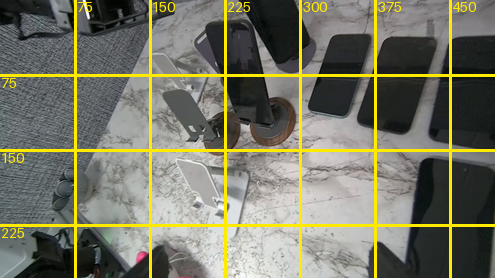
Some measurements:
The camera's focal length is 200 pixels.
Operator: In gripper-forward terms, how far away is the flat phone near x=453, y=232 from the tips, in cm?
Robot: 10.0 cm
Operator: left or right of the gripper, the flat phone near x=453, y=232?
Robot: right
